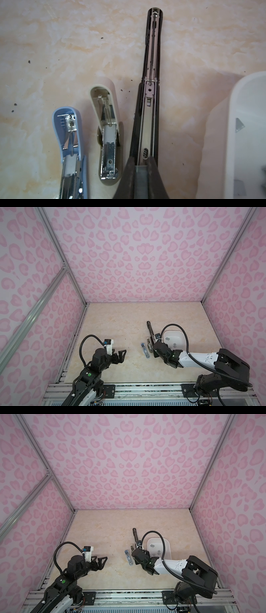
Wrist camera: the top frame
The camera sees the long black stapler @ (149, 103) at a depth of 13.7 centimetres.
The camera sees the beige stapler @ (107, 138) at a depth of 13.1 centimetres.
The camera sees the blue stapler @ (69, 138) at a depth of 13.5 centimetres.
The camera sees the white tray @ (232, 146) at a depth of 8.1 centimetres.
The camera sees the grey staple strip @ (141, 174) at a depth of 7.6 centimetres.
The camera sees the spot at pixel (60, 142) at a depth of 13.1 centimetres.
